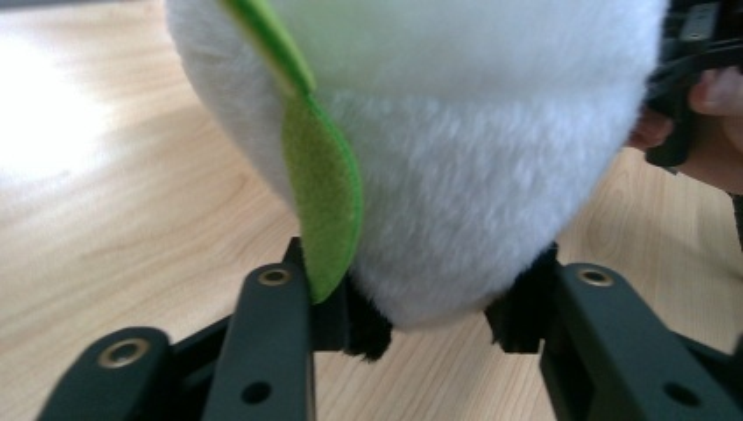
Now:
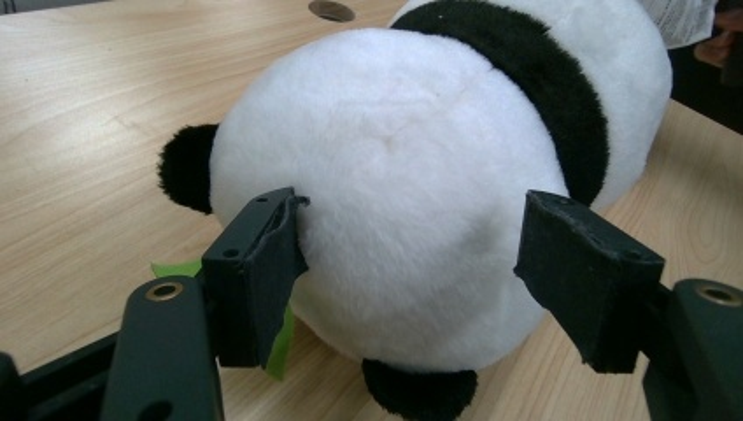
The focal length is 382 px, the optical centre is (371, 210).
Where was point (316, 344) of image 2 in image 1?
hidden
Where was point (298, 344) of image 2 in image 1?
hidden
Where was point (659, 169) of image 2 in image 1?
hidden
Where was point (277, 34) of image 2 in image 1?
hidden
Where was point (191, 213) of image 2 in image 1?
hidden
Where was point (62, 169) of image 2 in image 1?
out of view
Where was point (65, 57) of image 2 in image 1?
out of view
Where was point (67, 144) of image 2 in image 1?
out of view
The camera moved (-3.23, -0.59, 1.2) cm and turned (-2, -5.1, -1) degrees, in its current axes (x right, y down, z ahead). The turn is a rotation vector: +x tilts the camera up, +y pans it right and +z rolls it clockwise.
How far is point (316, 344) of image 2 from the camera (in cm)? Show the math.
Same point in image 1: hidden, so can't triangulate
Depth by eye ~ 16.7 cm
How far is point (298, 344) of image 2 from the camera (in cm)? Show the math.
Same point in image 1: hidden, so can't triangulate
Depth by eye ~ 16.6 cm
